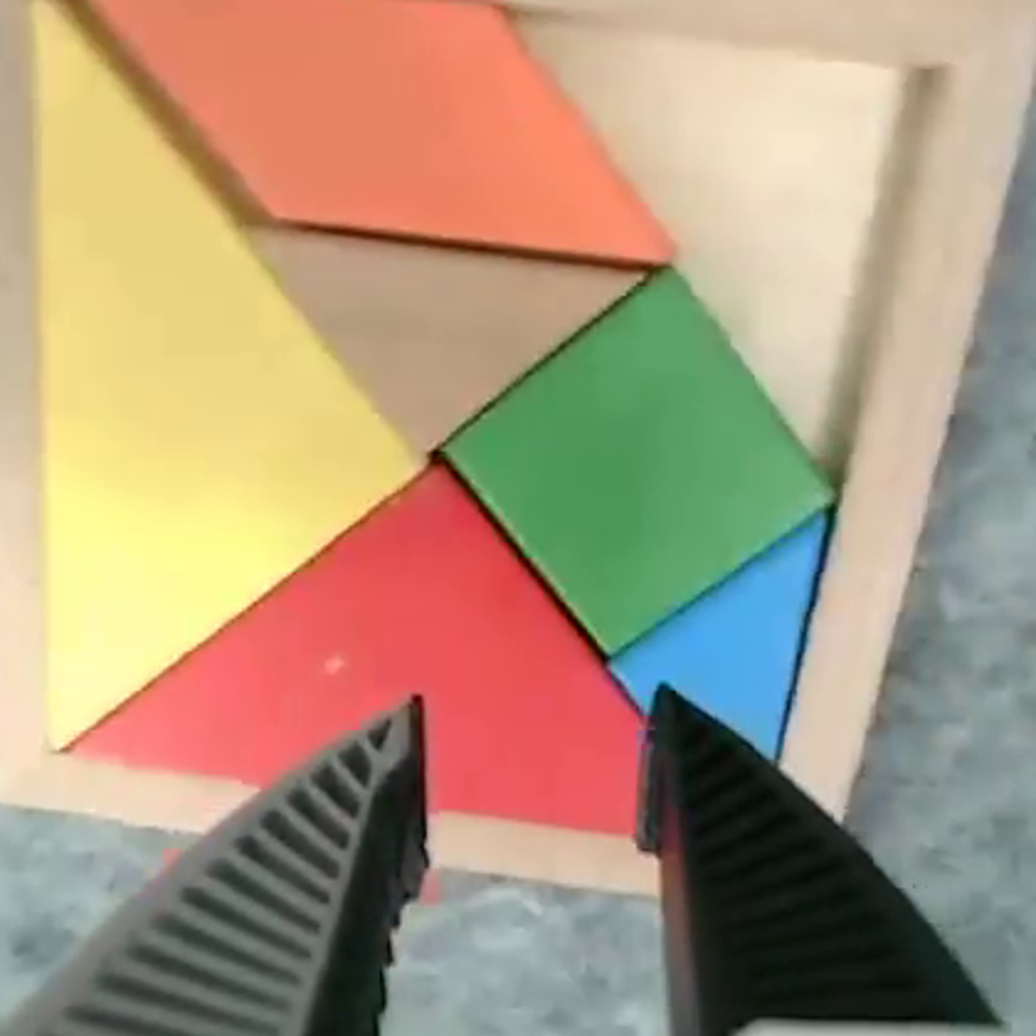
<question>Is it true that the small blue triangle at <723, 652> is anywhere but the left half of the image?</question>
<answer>yes</answer>
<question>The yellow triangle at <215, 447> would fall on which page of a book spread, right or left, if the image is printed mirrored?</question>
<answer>right</answer>
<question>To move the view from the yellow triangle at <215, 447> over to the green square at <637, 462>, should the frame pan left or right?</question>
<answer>right</answer>
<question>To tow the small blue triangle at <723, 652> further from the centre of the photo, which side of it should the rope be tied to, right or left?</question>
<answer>right</answer>
